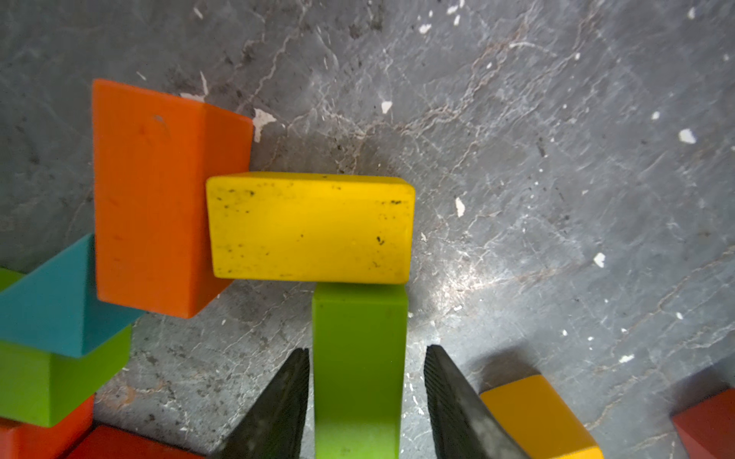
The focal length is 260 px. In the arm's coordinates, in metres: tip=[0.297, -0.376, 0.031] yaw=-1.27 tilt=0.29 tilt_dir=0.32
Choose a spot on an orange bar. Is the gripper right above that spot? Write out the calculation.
Orange bar: pixel (146, 199)
Spot straight below the gripper: (367, 340)
Gap right in the image ≈ -0.058 m
Gap up in the image ≈ 0.060 m
Image right, in the arm's axes = (cos(yaw), sin(yaw)) = (cos(-1.27), sin(-1.27)) = (0.296, -0.955)
Image up, in the arm's axes = (-sin(yaw), cos(yaw)) = (0.955, 0.296)
Move = gap right · image right + gap up · image up = -0.058 · (0.296, -0.955) + 0.060 · (0.955, 0.296) = (0.040, 0.073) m
New position = tip + move = (0.297, -0.376) + (0.040, 0.073) = (0.337, -0.303) m
Length of the move = √(0.040² + 0.073²) = 0.083 m
Lined up (within 0.02 m)? 0.083 ≥ 0.02, so no
